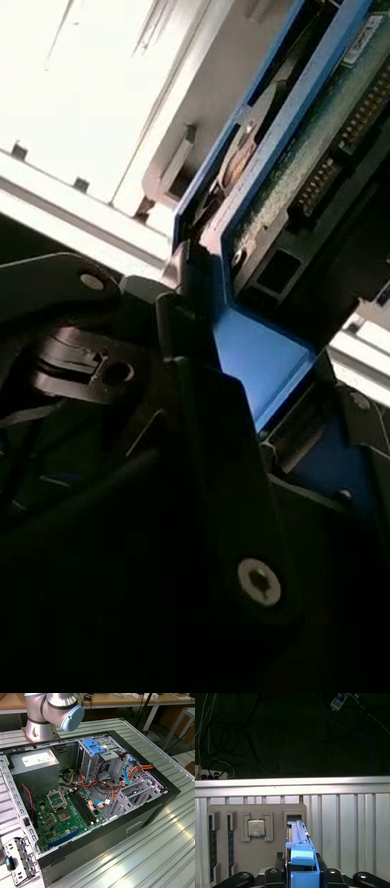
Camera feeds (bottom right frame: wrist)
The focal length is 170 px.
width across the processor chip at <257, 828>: 35mm
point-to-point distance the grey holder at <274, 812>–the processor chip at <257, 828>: 47mm
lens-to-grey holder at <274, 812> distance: 350mm
